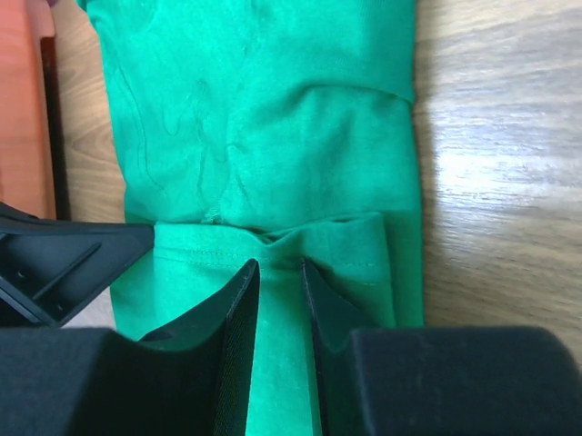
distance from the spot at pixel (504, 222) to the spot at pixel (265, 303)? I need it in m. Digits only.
0.100
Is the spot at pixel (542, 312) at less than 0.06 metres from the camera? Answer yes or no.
No
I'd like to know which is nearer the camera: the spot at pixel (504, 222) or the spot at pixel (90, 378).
spot at pixel (90, 378)
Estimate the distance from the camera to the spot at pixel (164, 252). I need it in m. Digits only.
0.226
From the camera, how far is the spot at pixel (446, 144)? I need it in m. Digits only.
0.110
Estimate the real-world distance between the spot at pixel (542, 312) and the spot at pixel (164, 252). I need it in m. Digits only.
0.198
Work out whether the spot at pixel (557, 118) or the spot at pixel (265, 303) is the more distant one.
spot at pixel (265, 303)
